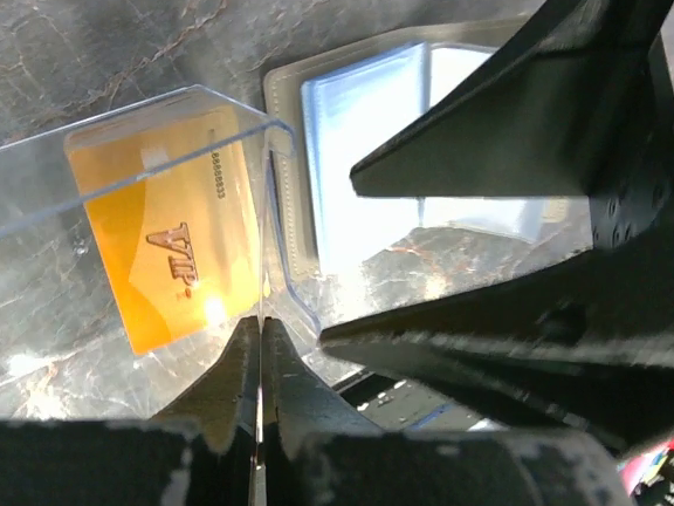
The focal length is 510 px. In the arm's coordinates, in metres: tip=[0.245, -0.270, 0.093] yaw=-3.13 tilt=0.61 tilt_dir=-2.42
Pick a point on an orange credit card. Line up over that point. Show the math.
Orange credit card: at (171, 223)
Going straight down, the gripper lands at: (192, 252)
Error right in the image ≈ -0.007 m
Error up in the image ≈ 0.014 m
Image right, in the arm's axes = (cos(yaw), sin(yaw)) = (cos(-3.13), sin(-3.13)) = (-1.000, -0.012)
Image up, in the arm's axes = (-sin(yaw), cos(yaw)) = (0.012, -1.000)
Move = error right · image right + error up · image up = -0.007 · (-1.000, -0.012) + 0.014 · (0.012, -1.000) = (0.007, -0.014) m
New position = tip + move = (0.245, -0.270) + (0.007, -0.014) = (0.252, -0.284) m
Distance to move = √(0.007² + (-0.014)²) = 0.016 m
Lined up to begin with (within 0.02 m)? 0.016 < 0.02, so yes
